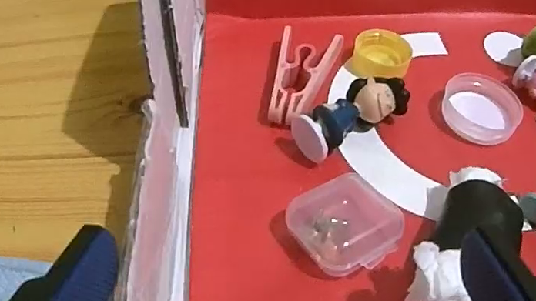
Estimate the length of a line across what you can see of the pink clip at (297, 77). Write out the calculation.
True span ≈ 2.2 cm
Edge pixels: (276, 73), (323, 83)
Span in the image = √((323 − 276)² + (83 − 73)²) = 48 px
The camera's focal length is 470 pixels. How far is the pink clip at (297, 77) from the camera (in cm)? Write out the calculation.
Distance from the camera = focal length × true span / span in the image = 470 × 2.2 / 48 = 21.5 cm
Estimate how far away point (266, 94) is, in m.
0.21
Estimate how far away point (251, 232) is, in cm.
15.9
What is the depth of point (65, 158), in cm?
18.8
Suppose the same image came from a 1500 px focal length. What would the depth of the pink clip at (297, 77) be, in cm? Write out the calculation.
Distance from the camera = focal length × true span / span in the image = 1500 × 2.2 / 48 = 68.8 cm
